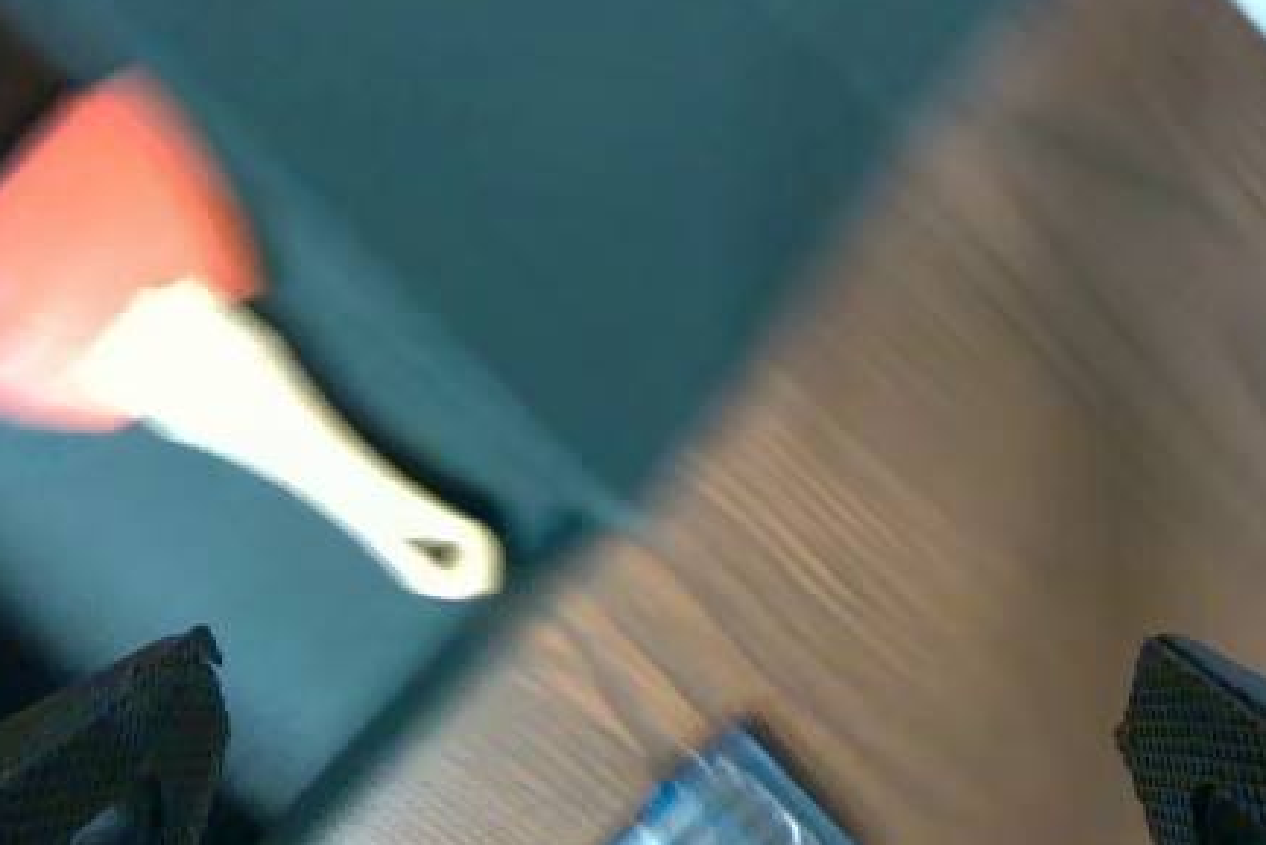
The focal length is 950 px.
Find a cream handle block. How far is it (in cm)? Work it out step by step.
Position in the image: (185, 366)
Endpoints: (117, 321), (497, 552)
Size in the image = √((497 − 117)² + (552 − 321)²) = 445 px
Real size ≈ 13.4 cm
Distance from the camera = focal length × real size ÷ size in the image = 950 × 13.4 ÷ 445 = 28.6 cm
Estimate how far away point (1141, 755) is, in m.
0.092
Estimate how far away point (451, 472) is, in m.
0.303
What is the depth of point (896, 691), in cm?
33.3
